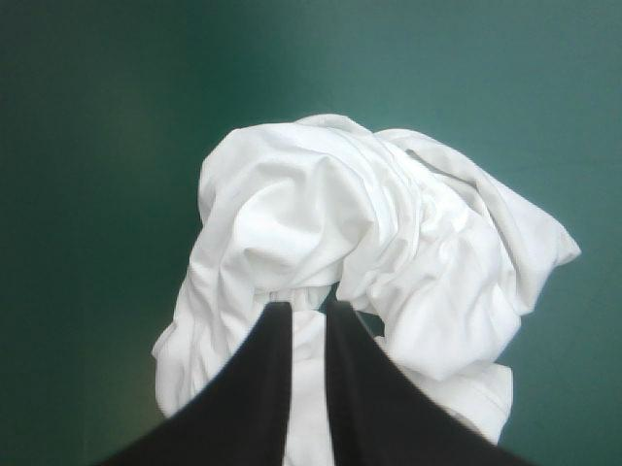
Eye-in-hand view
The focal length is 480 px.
What's the as-the-crow-flies distance from the T-shirt at (389,244) to the surface at (247,416) in cm? Tell me briefly. About 29 cm apart.
How far does the camera sit from the surface at (599,81) in cm? Tell me briefly. Maybe 35 cm.
Work out how far the T-shirt at (389,244) is from the camera's viewpoint. (Unit: cm) Tell me briefly. 35 cm or so.
